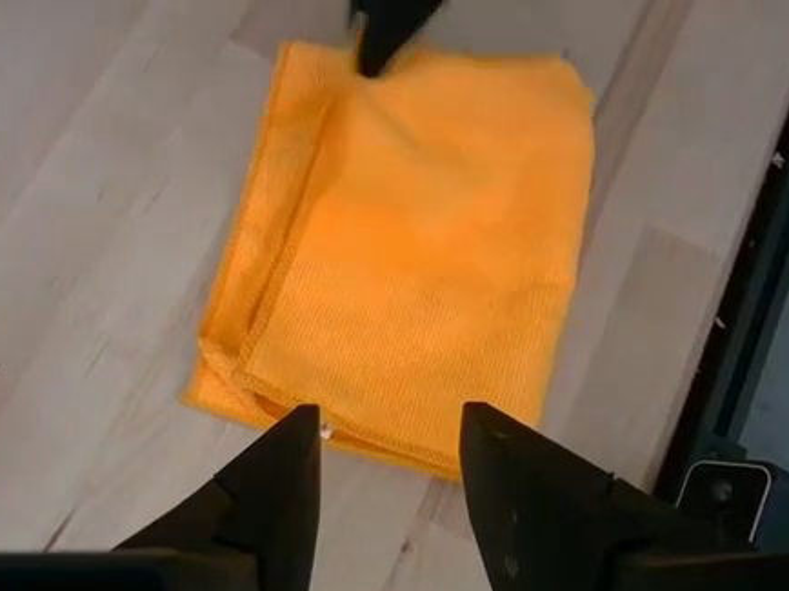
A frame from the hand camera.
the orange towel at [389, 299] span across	16.2 centimetres.
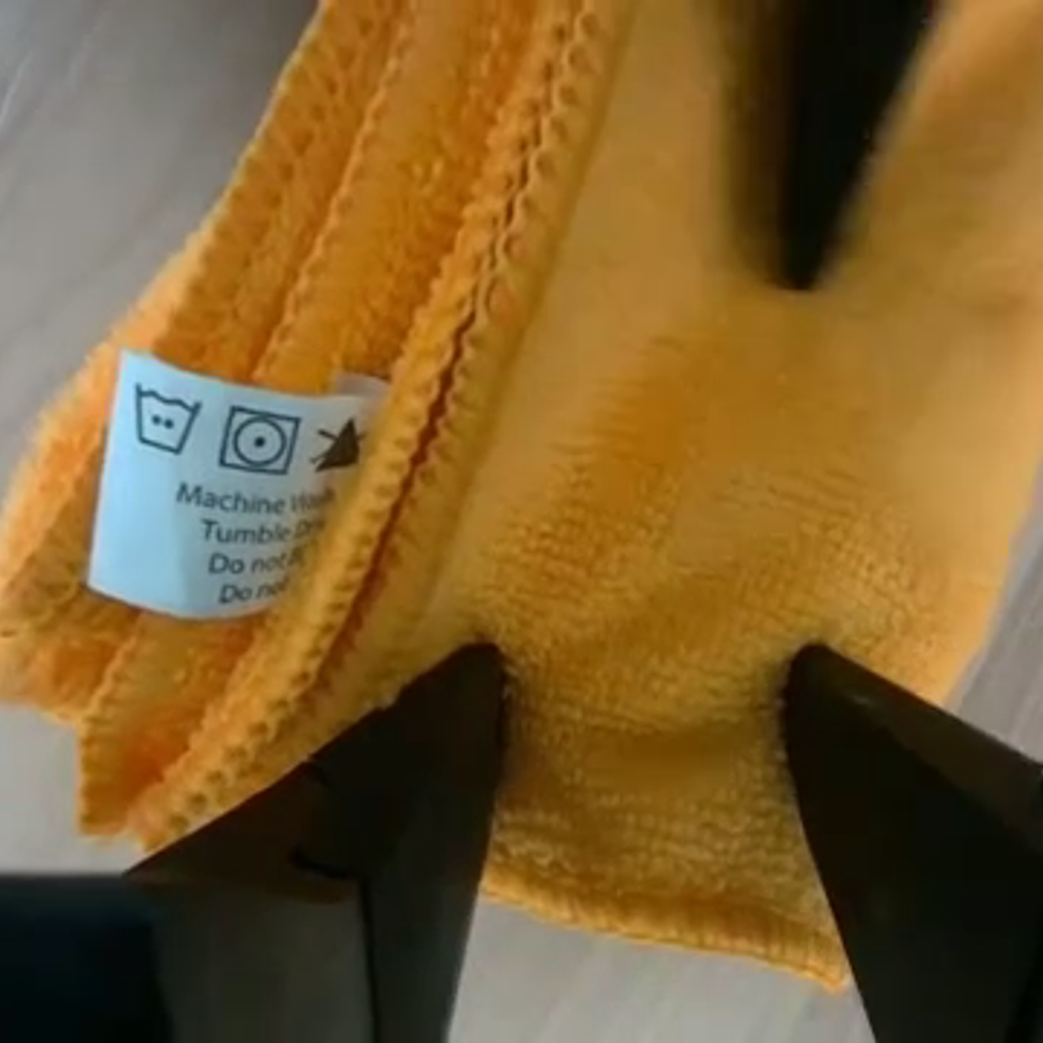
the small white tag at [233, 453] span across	2.1 centimetres.
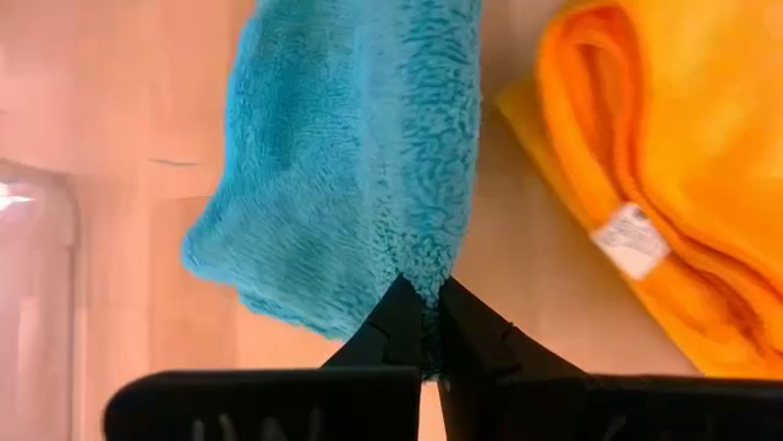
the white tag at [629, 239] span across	2.2 centimetres.
